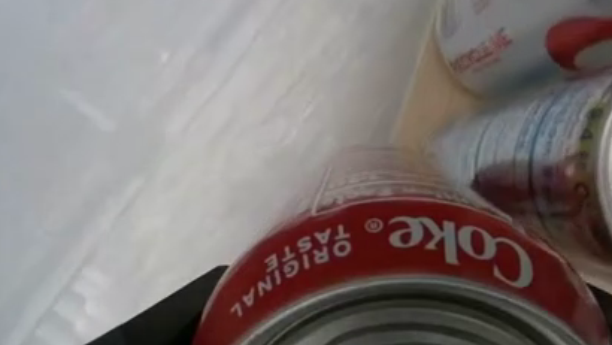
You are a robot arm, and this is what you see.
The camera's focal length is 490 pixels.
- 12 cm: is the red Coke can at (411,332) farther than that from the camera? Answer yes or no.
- no
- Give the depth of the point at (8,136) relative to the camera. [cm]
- around 36.0 cm
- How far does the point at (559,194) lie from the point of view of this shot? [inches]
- around 4.5 in
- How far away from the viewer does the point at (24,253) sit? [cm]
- around 36.2 cm
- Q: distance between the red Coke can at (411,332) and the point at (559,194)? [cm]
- around 7.5 cm
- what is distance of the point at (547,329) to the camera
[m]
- around 0.058 m
